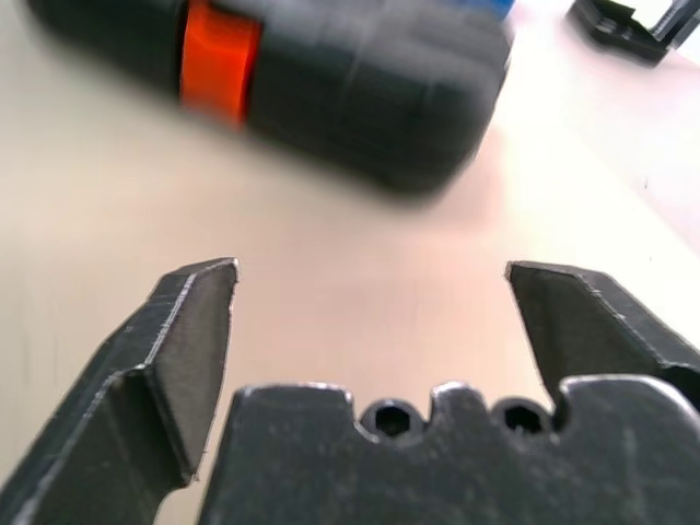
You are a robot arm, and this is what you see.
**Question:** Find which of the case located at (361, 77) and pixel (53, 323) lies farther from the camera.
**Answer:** The case located at (361, 77)

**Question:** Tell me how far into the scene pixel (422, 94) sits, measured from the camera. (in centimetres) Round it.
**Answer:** 17 centimetres

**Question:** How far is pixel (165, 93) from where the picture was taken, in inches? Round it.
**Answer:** 8 inches

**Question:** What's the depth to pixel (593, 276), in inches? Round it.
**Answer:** 3 inches

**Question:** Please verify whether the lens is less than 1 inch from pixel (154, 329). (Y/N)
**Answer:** N

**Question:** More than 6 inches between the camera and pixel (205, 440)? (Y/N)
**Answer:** N

